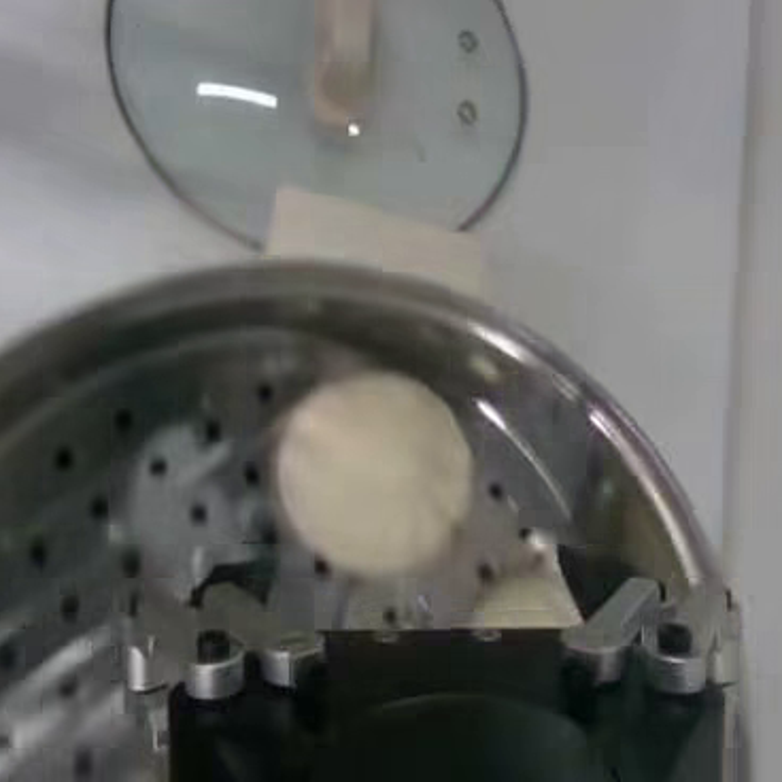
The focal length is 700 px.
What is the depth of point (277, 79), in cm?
46.0
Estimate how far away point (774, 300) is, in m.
0.535
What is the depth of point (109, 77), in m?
0.430
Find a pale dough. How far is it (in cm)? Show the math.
Location: (375, 455)
Opposite edges: (344, 381), (407, 571)
Apparent size = √((407 - 344)² + (571 - 381)²) = 200 px
True size ≈ 7.6 cm
Distance = focal length · true size / apparent size = 700 · 7.6 / 200 = 26.6 cm
